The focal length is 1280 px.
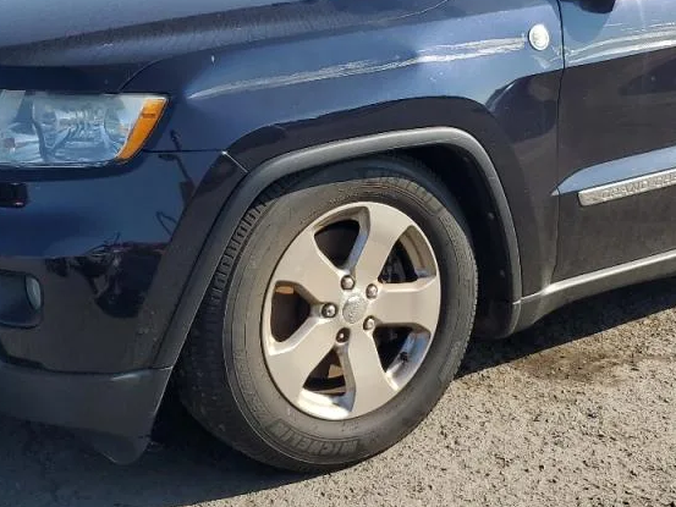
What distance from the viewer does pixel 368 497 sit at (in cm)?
324

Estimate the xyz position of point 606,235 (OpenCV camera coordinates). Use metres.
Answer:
(0.78, -0.05, 3.66)

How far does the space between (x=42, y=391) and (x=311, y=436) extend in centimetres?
67

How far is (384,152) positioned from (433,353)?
0.59 metres

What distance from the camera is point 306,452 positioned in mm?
3234

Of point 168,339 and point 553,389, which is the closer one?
point 168,339

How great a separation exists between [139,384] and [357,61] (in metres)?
0.91

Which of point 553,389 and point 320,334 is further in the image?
point 553,389

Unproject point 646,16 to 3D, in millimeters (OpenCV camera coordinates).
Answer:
(885, -680, 3603)

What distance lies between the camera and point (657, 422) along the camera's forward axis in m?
3.62

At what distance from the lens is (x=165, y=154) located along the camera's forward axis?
286cm

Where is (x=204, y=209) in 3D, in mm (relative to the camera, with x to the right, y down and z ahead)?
(-296, -100, 2894)

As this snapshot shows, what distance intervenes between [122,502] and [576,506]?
112 centimetres

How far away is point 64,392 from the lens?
294cm

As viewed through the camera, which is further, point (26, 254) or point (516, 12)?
point (516, 12)

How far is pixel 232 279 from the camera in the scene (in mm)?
2986

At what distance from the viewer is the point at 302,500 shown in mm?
3226

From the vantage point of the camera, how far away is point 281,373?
10.3ft

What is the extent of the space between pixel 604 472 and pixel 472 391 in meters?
0.60

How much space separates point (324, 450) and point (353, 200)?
636 mm

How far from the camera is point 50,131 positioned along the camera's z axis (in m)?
2.90
